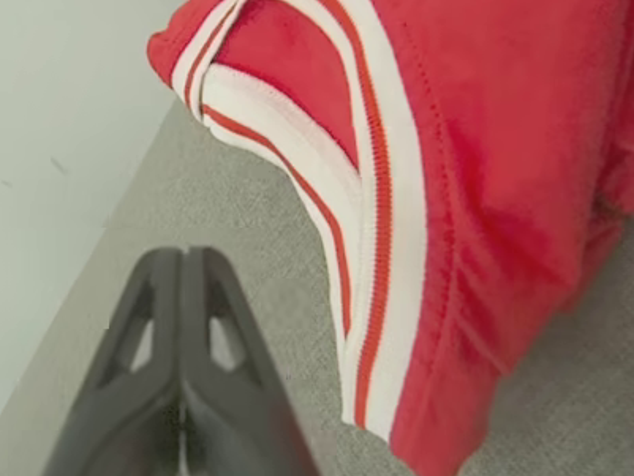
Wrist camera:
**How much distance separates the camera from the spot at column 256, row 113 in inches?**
8.7

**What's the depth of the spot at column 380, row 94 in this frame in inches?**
6.4

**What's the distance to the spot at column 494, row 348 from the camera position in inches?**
5.8

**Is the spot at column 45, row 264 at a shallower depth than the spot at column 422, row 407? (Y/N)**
N.

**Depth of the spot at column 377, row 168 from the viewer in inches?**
6.4

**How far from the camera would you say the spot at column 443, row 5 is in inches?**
5.9

